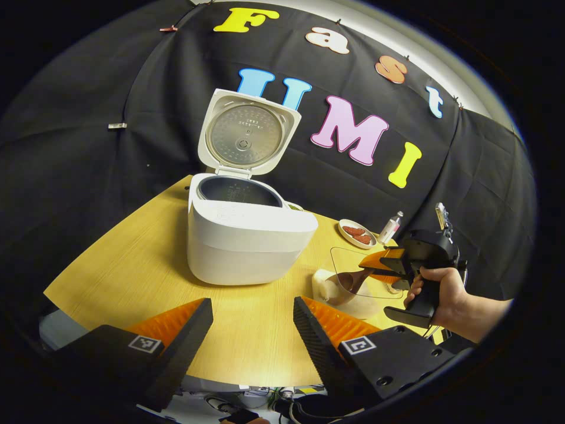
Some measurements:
> If I'm looking through this camera, how far away is point (276, 119)?
[a] 42.6 cm
[b] 66.3 cm
[c] 103.3 cm
[d] 27.3 cm
[a]
> Point (198, 248) or point (318, 233): which one is nearer the camera?
[a] point (318, 233)
[b] point (198, 248)
[b]
> the camera and point (333, 202) less than 70 cm apart?
[a] Yes
[b] No
[b]
> How far is point (270, 155) from where the picture was taken?
[a] 99.6 cm
[b] 25.3 cm
[c] 50.2 cm
[d] 12.7 cm
[c]
> closer one? point (265, 262) / point (326, 251)
[a] point (265, 262)
[b] point (326, 251)
[a]
> Based on this photo, what's the distance between point (270, 155) and point (276, 119)?
[a] 27.6 cm
[b] 18.1 cm
[c] 11.8 cm
[c]
